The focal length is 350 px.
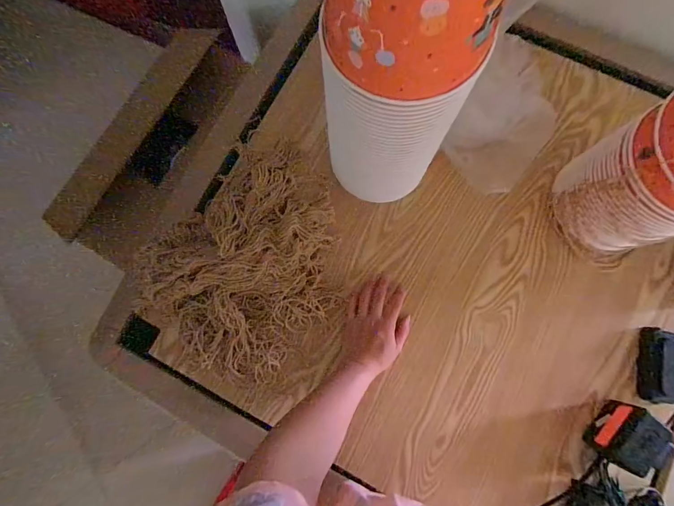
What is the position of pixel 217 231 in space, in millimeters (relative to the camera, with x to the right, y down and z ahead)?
(-175, -32, 518)

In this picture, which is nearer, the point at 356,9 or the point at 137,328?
the point at 356,9

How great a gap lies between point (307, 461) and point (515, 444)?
13.41 inches

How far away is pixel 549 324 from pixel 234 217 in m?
0.52

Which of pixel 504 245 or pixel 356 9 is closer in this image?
pixel 356 9

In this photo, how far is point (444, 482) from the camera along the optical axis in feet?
1.71

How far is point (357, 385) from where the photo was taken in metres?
0.47

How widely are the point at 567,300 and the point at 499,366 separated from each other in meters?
0.15

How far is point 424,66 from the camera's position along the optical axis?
280 mm

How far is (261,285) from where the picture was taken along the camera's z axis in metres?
0.53

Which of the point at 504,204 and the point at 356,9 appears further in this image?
the point at 504,204

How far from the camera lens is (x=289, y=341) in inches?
21.48

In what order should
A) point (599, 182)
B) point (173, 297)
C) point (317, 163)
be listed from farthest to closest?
1. point (317, 163)
2. point (173, 297)
3. point (599, 182)

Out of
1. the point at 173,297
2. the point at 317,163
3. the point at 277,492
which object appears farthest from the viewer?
the point at 317,163

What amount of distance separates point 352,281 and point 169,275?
0.902 feet

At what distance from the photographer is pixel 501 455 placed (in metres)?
0.53

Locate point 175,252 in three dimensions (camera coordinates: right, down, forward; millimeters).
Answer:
(-237, 0, 521)

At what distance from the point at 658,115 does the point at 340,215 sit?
1.339 feet

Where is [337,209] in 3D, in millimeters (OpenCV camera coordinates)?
(0, -72, 580)

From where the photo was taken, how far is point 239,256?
52.1 cm

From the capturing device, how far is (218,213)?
1.754 feet

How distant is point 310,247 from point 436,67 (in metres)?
0.33

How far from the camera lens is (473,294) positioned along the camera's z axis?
56.2 cm
